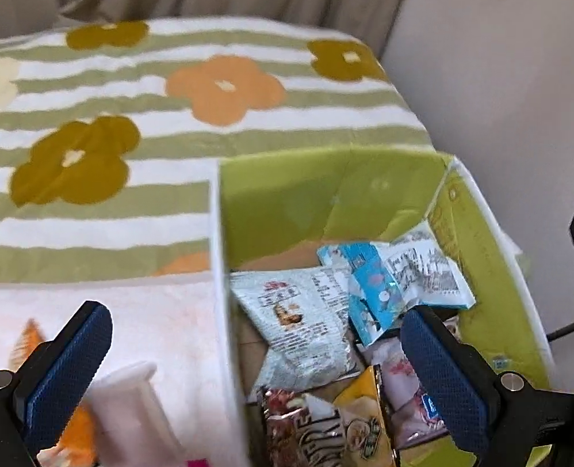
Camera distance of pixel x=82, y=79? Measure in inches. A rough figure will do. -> approx. 29 inches
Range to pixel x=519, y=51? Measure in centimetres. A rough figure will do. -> approx. 66 centimetres
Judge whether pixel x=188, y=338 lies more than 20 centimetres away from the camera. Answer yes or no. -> yes
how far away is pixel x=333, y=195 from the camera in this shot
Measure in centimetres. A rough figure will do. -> approx. 35 centimetres
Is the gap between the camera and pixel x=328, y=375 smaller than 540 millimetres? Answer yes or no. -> yes
